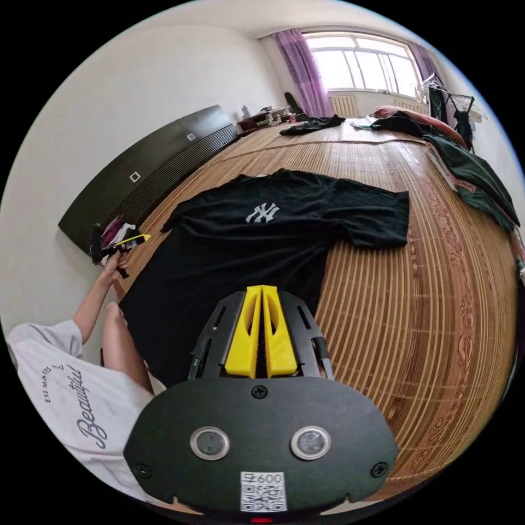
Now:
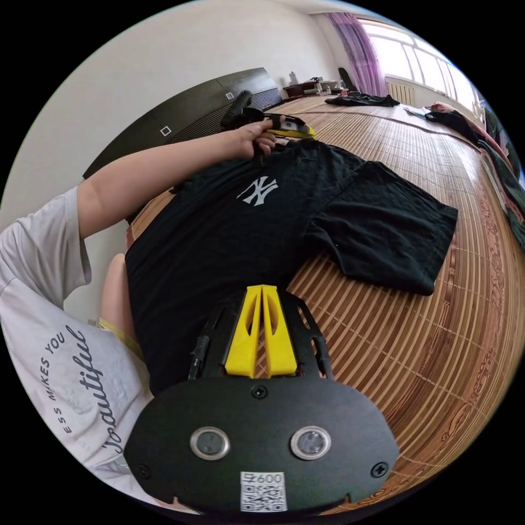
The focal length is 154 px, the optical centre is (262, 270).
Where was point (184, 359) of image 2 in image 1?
hidden
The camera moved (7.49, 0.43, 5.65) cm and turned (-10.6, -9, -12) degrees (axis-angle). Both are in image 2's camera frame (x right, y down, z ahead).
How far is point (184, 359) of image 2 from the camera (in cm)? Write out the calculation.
Match in image 1: hidden, so can't triangulate
Estimated depth ≈ 22.3 cm
